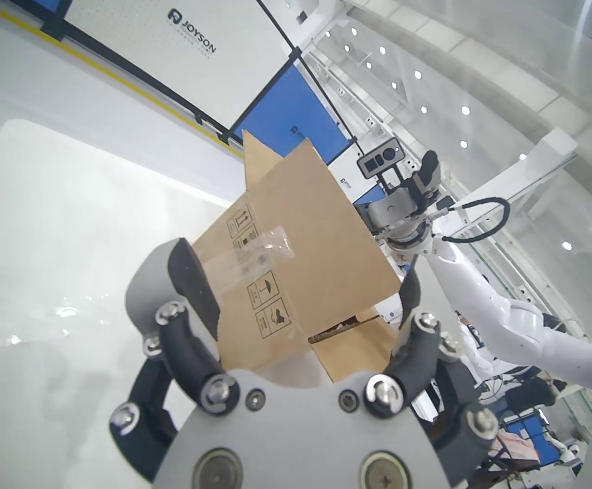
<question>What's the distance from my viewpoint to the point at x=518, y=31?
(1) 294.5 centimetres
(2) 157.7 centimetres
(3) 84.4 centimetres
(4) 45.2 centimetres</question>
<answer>(1) 294.5 centimetres</answer>
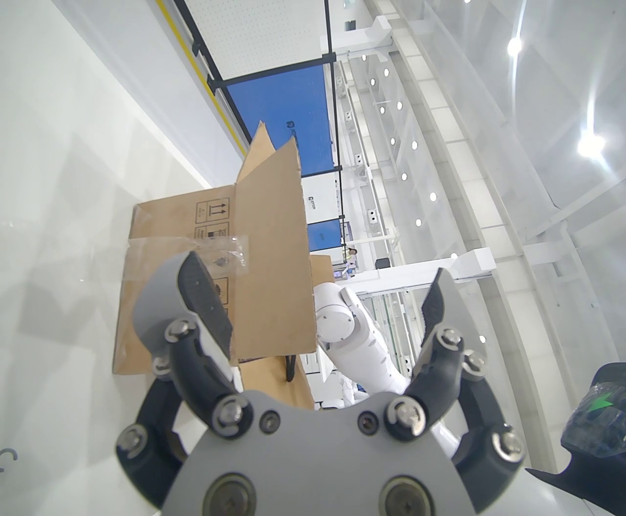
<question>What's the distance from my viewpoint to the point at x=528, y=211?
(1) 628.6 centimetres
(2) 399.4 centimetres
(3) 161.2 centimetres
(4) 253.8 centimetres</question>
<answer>(2) 399.4 centimetres</answer>
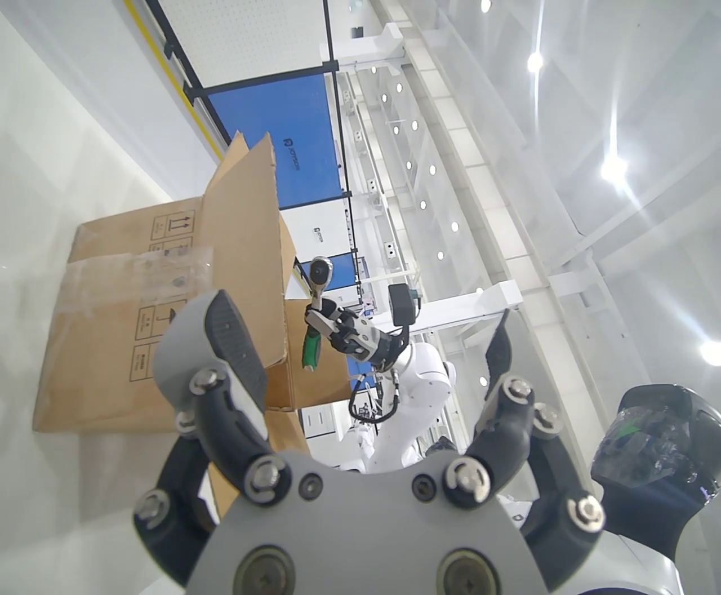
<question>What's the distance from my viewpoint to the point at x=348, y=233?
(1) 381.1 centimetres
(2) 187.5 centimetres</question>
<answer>(1) 381.1 centimetres</answer>
